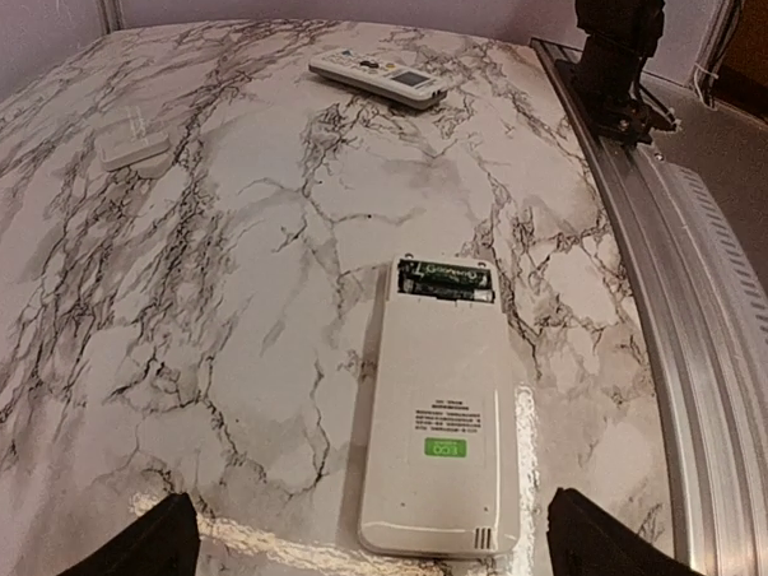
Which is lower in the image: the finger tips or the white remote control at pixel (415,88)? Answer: the finger tips
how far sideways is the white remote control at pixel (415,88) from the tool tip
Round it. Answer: 0.04 m right
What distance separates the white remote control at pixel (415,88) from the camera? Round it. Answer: 0.32 m
